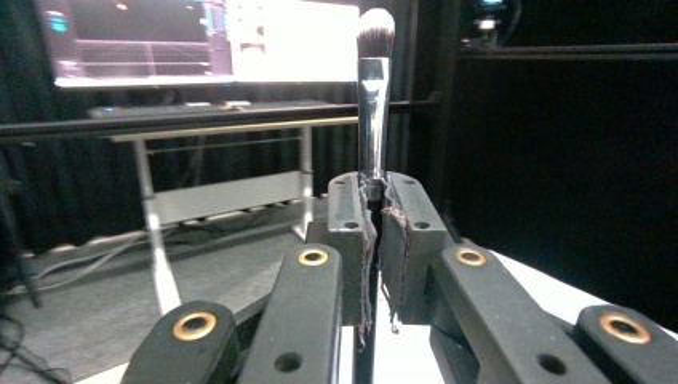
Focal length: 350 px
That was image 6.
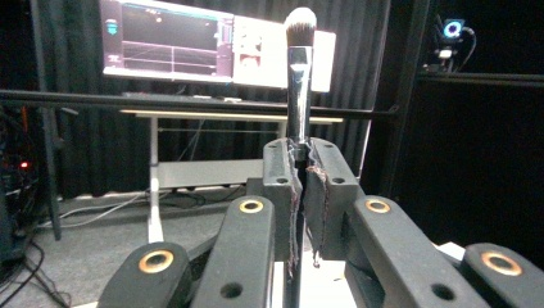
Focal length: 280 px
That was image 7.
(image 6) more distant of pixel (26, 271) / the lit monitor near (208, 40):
the lit monitor near (208, 40)
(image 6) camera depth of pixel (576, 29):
114.8 centimetres
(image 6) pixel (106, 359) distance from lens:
116.3 centimetres
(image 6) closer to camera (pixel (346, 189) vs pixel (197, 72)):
pixel (346, 189)
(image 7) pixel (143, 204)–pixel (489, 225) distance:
189.4 centimetres
